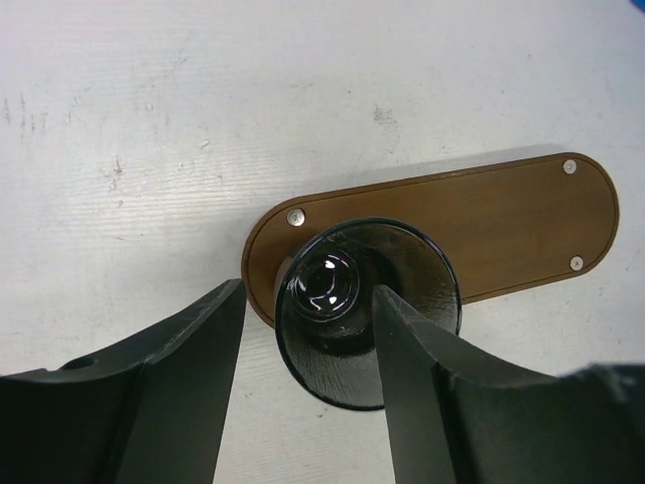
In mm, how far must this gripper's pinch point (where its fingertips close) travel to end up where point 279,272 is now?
116

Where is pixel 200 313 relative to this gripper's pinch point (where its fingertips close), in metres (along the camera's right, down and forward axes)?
(-0.028, 0.001, -0.040)

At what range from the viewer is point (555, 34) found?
0.33 meters

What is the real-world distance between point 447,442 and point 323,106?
0.27 metres

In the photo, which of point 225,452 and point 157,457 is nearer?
point 157,457

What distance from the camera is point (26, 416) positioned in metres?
0.05

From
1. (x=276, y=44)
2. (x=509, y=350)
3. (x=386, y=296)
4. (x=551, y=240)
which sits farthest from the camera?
(x=509, y=350)

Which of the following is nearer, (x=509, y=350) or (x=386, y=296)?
(x=386, y=296)

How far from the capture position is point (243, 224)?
0.29 meters

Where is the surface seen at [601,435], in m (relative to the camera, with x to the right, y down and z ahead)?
(0.023, 0.016, 0.033)

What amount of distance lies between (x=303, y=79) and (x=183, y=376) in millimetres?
251

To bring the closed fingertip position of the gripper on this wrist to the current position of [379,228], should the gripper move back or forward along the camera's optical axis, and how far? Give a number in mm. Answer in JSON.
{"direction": "forward", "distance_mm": 21}

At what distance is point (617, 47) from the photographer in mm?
345

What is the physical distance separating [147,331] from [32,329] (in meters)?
0.23

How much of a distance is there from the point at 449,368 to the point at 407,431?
1.08 inches

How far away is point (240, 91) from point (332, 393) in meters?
0.21

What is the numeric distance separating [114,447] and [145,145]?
0.803ft

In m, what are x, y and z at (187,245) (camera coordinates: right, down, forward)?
(-0.093, -0.001, 0.279)

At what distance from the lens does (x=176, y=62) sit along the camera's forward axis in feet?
0.88

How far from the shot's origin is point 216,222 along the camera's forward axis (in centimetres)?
28.2

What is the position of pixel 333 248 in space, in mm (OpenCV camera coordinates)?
(7, 1, 214)

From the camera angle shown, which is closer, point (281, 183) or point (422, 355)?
point (422, 355)

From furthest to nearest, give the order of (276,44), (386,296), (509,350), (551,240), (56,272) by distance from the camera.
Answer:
(509,350) → (551,240) → (276,44) → (56,272) → (386,296)

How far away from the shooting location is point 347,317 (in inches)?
8.89

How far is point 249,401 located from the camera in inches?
11.65

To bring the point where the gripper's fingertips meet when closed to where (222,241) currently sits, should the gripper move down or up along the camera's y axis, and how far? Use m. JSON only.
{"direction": "up", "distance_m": 0.021}

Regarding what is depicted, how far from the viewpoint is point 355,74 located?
0.30m
